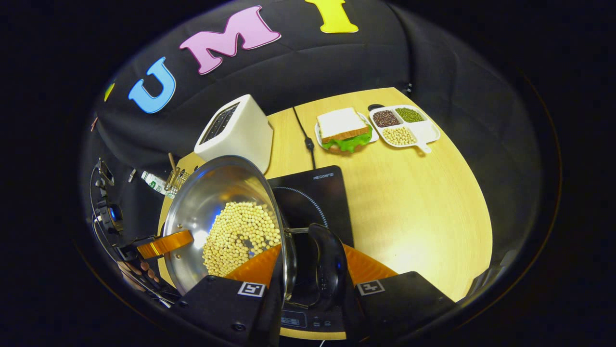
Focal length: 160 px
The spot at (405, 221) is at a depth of 20.7 cm.
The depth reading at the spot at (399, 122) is 30.5 cm.
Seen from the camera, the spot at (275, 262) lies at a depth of 9.6 cm.
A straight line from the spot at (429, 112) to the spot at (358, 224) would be 81.1 cm long.
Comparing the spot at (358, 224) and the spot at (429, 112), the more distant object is the spot at (429, 112).
